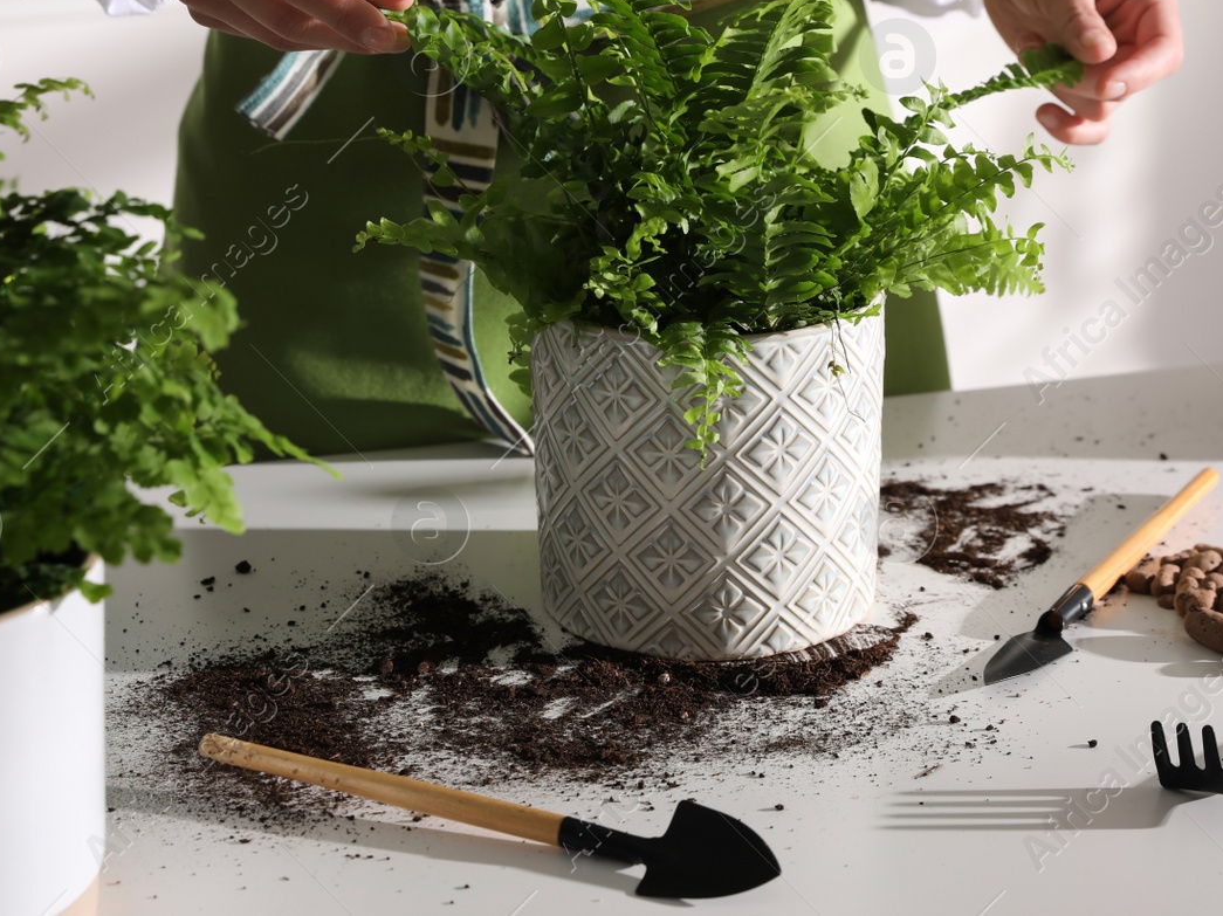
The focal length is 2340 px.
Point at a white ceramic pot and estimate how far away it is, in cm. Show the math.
Pixel: (718, 514)
Opposite edges: (542, 507), (879, 481)
Size in pixels = √((879 - 542)² + (507 - 481)²) = 338 px
Real size ≈ 13.0 cm
Distance = focal length · real size / size in pixels = 2340 · 13.0 / 338 = 90.0 cm
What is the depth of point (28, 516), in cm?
68.8
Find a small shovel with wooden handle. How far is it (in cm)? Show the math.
Pixel: (670, 859)
Opposite edges: (203, 746), (776, 875)
Size in pixels = √((776 - 203)² + (875 - 746)²) = 587 px
Real size ≈ 20.0 cm
Distance = focal length · real size / size in pixels = 2340 · 20.0 / 587 = 79.7 cm
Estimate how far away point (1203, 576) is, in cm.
96.3
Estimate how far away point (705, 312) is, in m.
0.89
